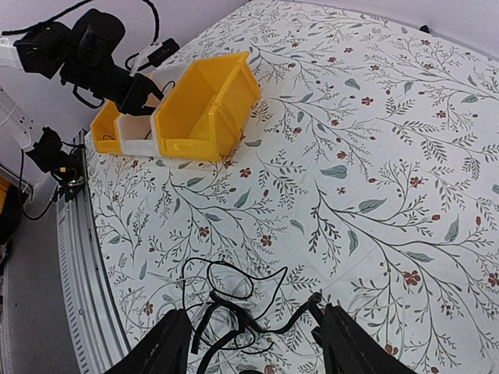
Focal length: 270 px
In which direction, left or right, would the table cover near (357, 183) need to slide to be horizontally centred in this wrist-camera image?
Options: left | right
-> left
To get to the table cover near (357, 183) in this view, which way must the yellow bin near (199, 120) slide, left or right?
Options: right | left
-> right
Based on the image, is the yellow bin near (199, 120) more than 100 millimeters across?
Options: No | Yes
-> Yes
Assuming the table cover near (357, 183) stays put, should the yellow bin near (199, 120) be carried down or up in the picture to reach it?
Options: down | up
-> down
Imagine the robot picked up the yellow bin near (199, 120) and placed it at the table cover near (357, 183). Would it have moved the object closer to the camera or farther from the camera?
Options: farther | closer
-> closer
